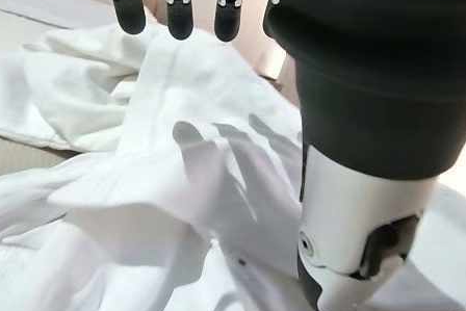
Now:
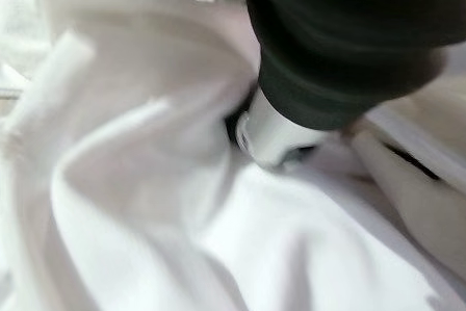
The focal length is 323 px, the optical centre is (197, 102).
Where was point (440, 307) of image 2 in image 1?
out of view
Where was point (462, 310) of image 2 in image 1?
out of view
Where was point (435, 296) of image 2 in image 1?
out of view
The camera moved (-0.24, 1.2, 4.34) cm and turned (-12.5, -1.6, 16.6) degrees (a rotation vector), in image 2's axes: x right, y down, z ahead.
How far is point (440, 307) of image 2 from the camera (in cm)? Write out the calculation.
Match in image 1: out of view, so can't triangulate
Estimated depth ≈ 8.7 cm
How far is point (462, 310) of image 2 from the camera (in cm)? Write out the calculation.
Match in image 1: out of view, so can't triangulate
Estimated depth ≈ 8.7 cm
